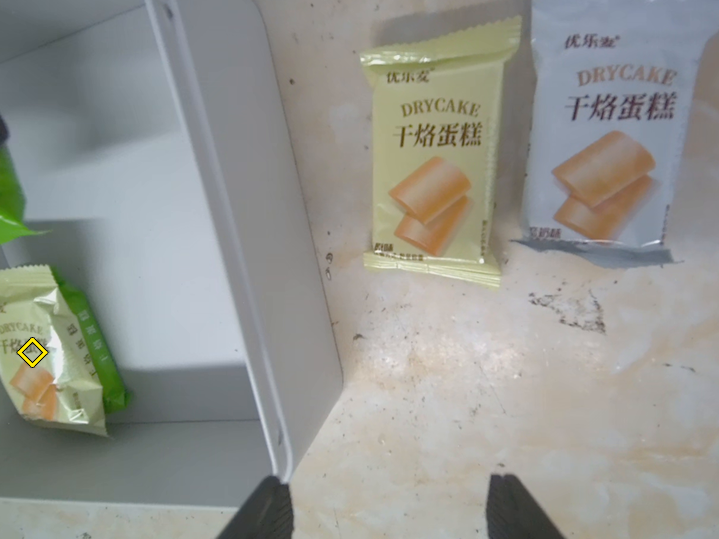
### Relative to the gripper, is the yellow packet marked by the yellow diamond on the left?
Yes

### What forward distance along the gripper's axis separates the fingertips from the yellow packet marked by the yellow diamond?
8.4 cm

